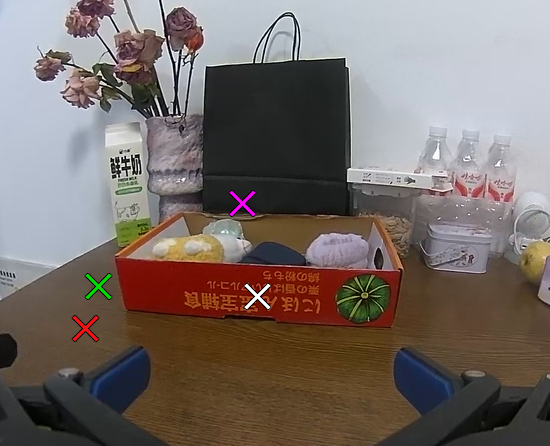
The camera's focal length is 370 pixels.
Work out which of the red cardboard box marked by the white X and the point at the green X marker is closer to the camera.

The red cardboard box marked by the white X.

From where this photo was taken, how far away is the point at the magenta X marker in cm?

About 64.8 cm.

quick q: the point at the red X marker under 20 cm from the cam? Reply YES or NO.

NO.

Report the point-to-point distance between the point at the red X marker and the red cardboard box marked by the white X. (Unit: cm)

About 20.9 cm.

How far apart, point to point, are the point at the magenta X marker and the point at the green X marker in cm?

About 27.8 cm.

